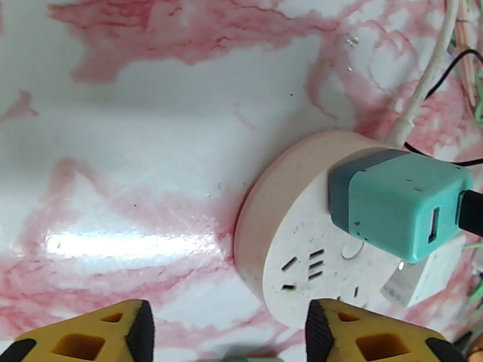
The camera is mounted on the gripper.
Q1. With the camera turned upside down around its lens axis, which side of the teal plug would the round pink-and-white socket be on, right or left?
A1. right

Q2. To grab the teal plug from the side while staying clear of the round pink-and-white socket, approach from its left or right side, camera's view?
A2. right

